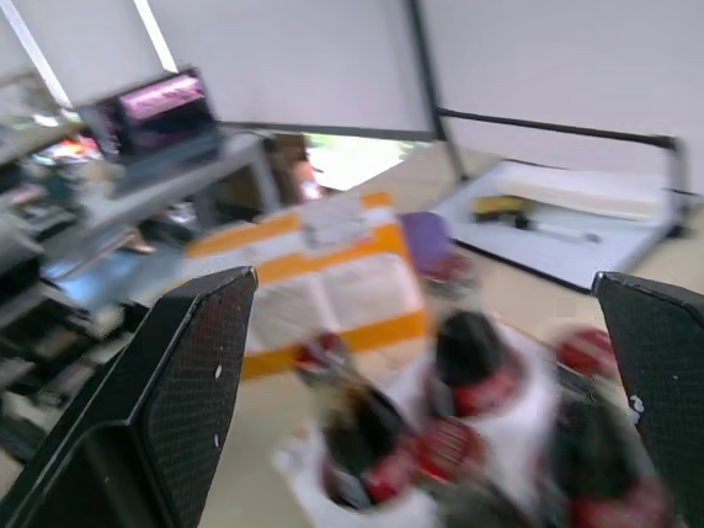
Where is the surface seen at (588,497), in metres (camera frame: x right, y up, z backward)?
(0.106, -0.105, -0.218)

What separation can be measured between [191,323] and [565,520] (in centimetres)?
22.3

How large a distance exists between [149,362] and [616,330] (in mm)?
85

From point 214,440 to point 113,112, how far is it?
1.423 metres

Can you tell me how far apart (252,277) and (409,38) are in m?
0.915

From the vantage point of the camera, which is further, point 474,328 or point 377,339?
point 377,339

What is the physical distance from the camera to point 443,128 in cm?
94.0

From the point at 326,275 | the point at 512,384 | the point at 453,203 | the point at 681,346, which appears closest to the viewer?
the point at 681,346

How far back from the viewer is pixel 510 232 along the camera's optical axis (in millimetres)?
552

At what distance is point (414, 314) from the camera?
482 mm

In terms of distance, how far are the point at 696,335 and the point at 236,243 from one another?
20.29 inches

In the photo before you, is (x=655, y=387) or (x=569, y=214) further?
(x=569, y=214)

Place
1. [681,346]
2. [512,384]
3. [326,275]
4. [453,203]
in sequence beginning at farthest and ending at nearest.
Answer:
[453,203], [326,275], [512,384], [681,346]

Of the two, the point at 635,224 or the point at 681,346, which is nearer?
the point at 681,346

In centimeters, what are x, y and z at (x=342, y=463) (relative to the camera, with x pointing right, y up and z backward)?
(-0.5, -10.6, -25.9)

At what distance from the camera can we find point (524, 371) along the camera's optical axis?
275 mm

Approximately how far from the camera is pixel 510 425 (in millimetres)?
255

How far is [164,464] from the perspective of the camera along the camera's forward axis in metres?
0.062

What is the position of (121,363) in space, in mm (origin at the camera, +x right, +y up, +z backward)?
(-30, -13, -64)

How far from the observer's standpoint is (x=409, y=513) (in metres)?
0.237

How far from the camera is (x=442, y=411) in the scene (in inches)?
10.92

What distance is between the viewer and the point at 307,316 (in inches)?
18.43

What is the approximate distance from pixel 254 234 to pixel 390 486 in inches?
14.38
